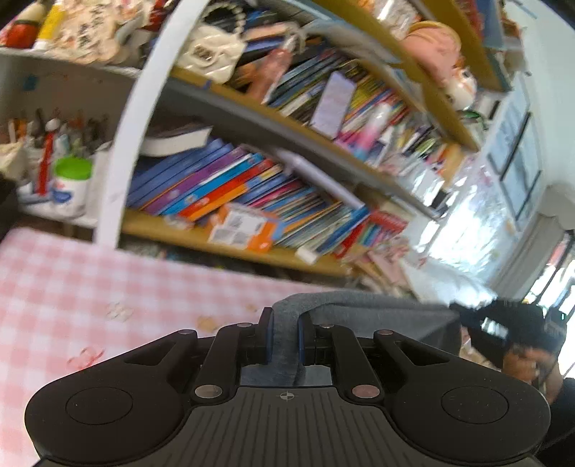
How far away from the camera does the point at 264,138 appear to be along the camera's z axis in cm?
56.7

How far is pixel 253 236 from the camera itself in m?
0.56

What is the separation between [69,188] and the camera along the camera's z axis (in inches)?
14.26

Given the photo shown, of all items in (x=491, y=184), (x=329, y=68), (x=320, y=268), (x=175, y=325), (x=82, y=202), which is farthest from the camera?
(x=491, y=184)

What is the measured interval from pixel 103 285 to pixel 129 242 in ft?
0.54

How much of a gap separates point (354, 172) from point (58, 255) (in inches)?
27.88

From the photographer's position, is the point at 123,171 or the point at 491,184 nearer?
the point at 123,171

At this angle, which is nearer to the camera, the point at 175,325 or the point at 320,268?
the point at 175,325

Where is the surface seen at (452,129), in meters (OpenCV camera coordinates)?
(0.517, -0.374, 0.672)

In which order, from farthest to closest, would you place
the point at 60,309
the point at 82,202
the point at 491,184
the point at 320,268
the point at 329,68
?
1. the point at 491,184
2. the point at 320,268
3. the point at 329,68
4. the point at 82,202
5. the point at 60,309

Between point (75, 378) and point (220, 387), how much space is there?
0.145 ft

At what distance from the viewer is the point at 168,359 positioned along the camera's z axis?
0.07 meters

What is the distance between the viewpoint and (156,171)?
46.0cm

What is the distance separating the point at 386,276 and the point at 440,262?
1.22 metres

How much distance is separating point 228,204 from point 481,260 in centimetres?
257.9

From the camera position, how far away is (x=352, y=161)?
56.0 centimetres

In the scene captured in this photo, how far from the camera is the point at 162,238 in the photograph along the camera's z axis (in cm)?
46.8

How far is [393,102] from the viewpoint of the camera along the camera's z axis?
1.886ft

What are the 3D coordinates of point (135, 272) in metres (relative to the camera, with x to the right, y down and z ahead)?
(-0.253, 0.042, 0.394)

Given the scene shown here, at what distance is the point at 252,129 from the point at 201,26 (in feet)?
0.88

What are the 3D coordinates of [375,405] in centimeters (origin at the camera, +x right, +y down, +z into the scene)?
(2.1, 3.8, 5.4)

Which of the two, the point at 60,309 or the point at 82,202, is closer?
the point at 60,309

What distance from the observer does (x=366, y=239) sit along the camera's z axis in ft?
2.98
